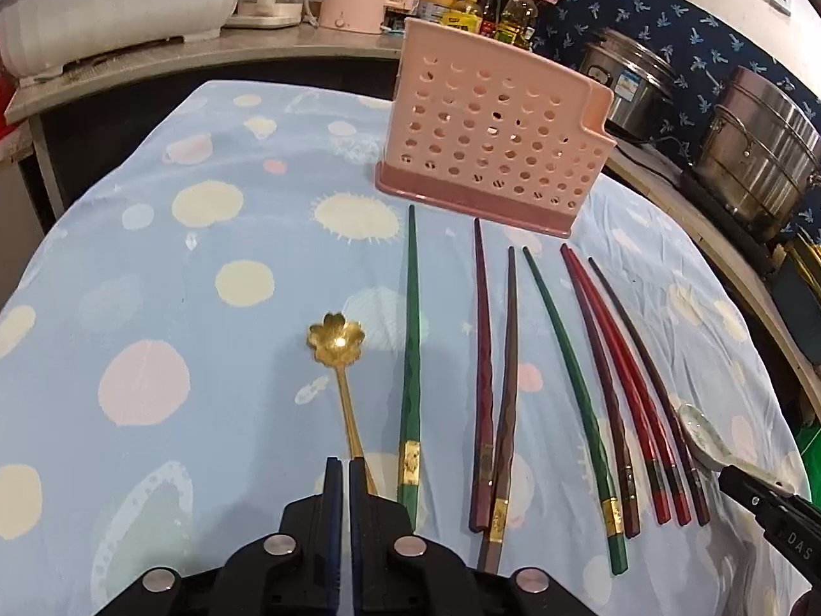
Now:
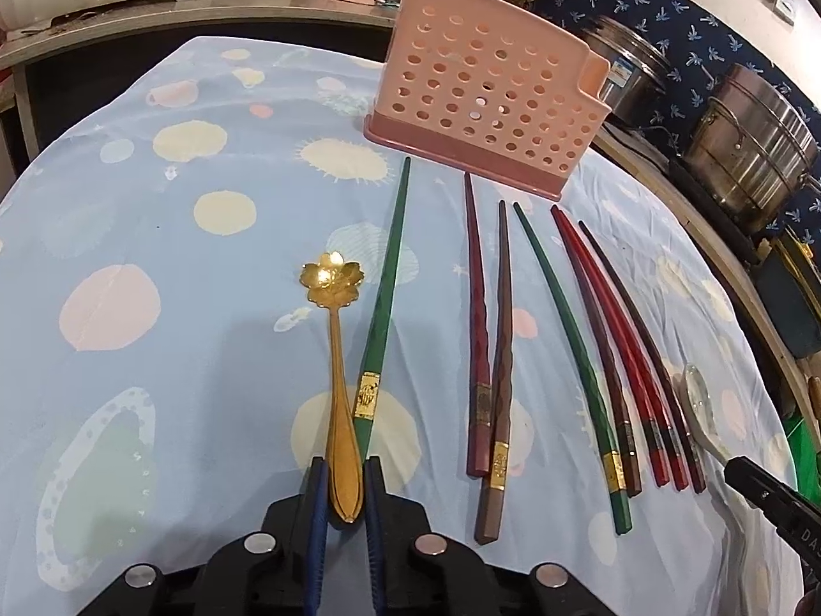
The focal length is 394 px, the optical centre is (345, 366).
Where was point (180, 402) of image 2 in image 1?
[214, 473]
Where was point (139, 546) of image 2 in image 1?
hidden
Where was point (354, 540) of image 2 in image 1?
hidden
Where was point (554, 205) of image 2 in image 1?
[564, 243]
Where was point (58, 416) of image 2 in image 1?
[105, 485]
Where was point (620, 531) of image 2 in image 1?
[616, 571]
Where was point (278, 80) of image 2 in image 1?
[289, 128]
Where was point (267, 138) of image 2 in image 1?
[282, 198]
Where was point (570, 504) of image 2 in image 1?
[566, 550]
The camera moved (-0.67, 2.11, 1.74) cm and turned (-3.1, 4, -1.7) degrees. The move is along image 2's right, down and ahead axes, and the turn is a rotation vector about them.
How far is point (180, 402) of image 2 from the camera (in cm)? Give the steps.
In image 1: (214, 473)
Lens distortion: too large to triangulate
Depth by eye ≈ 13.1 cm
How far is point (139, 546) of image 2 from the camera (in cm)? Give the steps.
In image 1: hidden, so can't triangulate
Depth by eye ≈ 10.0 cm
